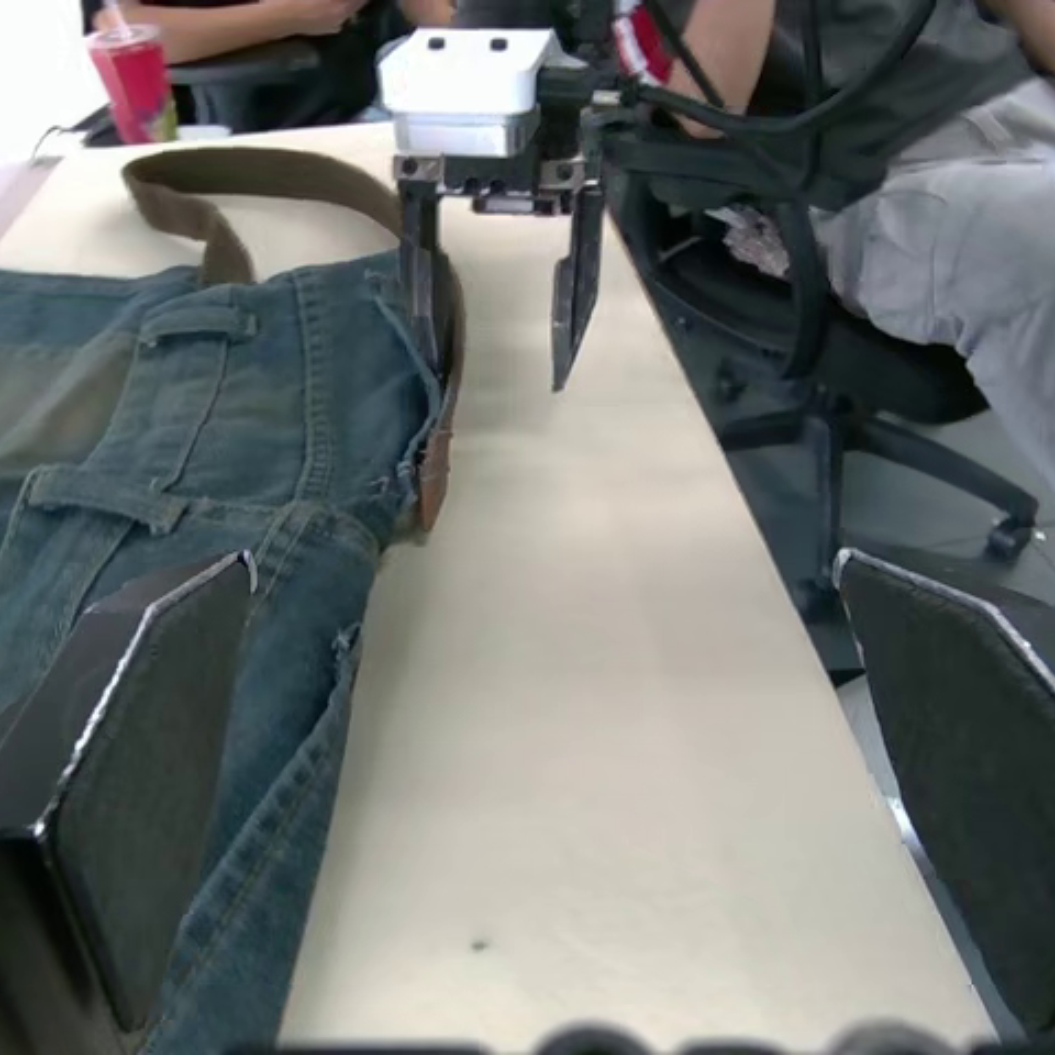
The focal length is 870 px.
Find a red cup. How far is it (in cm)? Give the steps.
Position in the image: (130, 60)
Edges: (108, 92), (165, 78)
Apparent span = √((165 - 108)² + (92 - 78)²) = 59 px
Physical span ≈ 7.0 cm
Depth = focal length × physical span / apparent span = 870 × 7.0 / 59 = 103.2 cm
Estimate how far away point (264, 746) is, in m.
0.24
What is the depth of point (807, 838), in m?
0.23
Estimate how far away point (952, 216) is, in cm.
80.6
